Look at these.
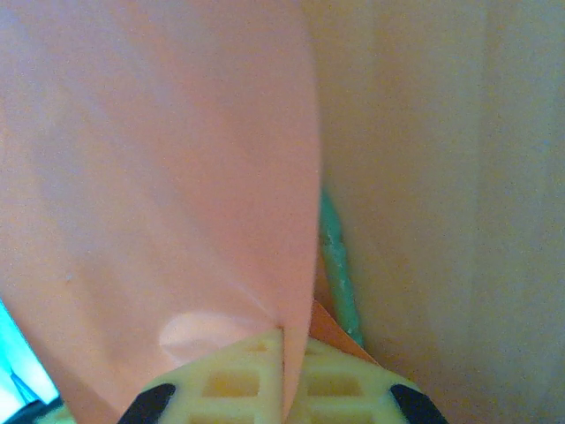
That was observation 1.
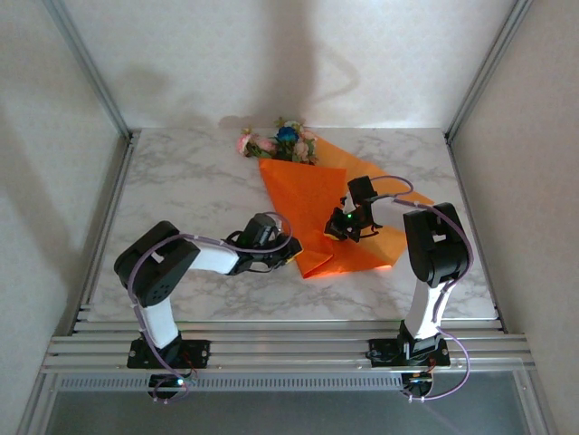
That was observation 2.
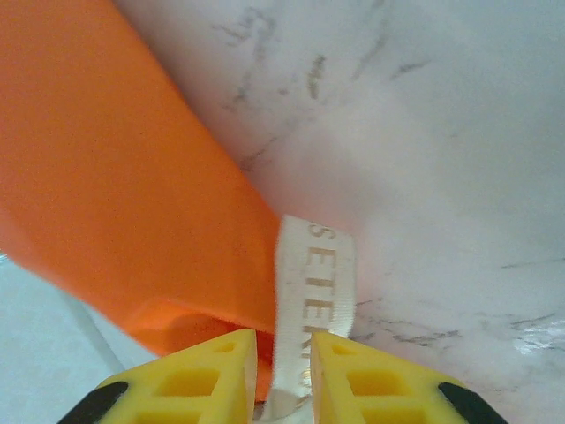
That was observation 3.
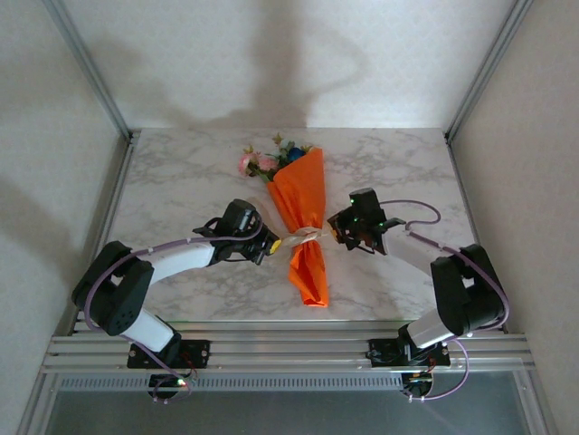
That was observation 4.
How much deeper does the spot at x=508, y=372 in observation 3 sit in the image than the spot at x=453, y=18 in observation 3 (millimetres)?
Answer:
Approximately 31 mm
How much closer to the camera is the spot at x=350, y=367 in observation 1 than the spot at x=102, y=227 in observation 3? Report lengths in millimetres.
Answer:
59 mm
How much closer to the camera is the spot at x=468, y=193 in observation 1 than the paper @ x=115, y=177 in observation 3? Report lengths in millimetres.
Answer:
74 mm
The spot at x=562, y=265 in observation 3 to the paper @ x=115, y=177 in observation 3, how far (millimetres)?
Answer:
Approximately 149 mm
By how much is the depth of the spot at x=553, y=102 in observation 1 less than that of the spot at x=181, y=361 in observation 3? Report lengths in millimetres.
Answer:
26 mm
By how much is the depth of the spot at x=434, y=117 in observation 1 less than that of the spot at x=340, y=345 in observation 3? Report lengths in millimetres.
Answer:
25 mm
